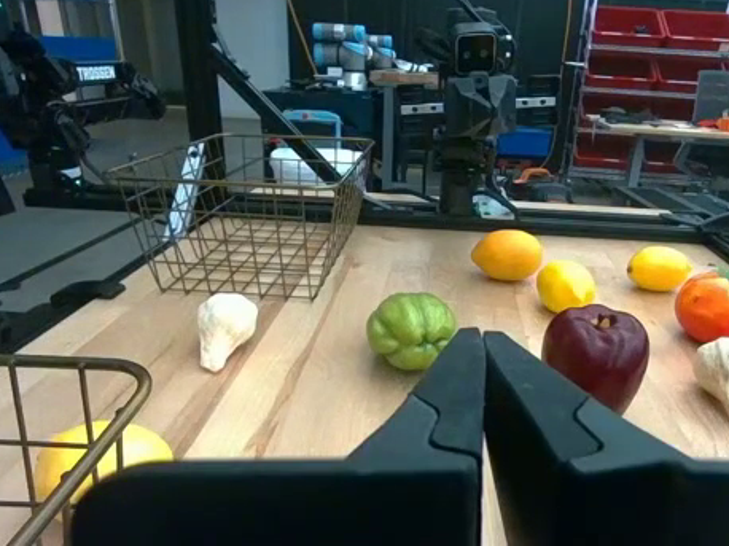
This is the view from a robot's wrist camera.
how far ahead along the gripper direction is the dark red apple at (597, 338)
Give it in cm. Around 19.7cm
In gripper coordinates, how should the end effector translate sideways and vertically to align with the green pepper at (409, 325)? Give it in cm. 3.2cm left, 12.5cm down
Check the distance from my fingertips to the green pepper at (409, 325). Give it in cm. Around 28.1cm
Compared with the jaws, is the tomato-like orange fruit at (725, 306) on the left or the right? Right
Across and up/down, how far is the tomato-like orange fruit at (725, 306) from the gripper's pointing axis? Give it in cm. 24.2cm right, 13.9cm down
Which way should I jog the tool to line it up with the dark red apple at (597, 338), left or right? Right
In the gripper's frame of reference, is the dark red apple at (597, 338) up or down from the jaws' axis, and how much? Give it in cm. 10.7cm down
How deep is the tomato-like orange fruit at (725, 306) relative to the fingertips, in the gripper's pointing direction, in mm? Around 313mm
